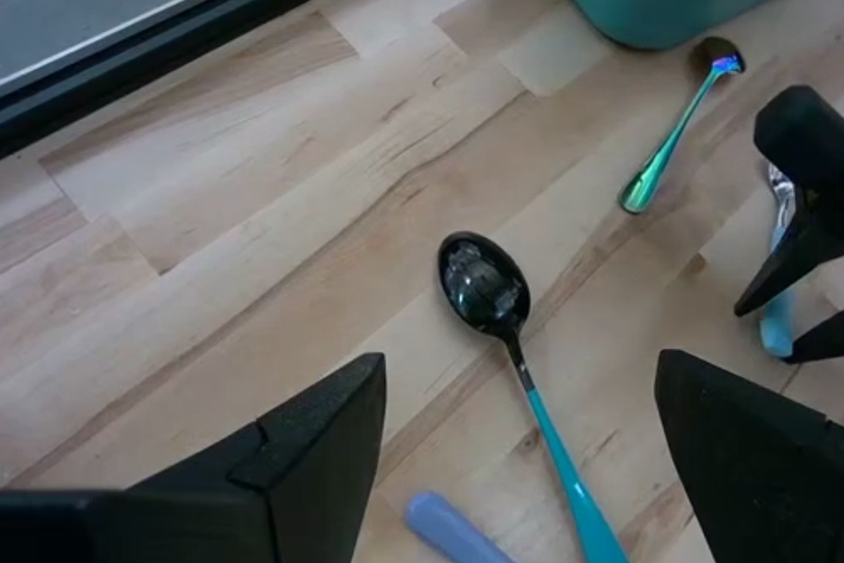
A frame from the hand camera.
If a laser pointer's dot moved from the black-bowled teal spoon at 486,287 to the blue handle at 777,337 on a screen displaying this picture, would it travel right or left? right
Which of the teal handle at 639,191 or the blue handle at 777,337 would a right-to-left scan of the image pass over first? the blue handle
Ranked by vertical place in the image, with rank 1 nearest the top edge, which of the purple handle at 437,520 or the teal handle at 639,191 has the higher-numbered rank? the purple handle
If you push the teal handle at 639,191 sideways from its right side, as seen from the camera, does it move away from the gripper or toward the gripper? toward the gripper
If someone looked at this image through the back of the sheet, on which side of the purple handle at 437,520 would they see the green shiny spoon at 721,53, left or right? left
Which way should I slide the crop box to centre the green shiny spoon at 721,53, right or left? right
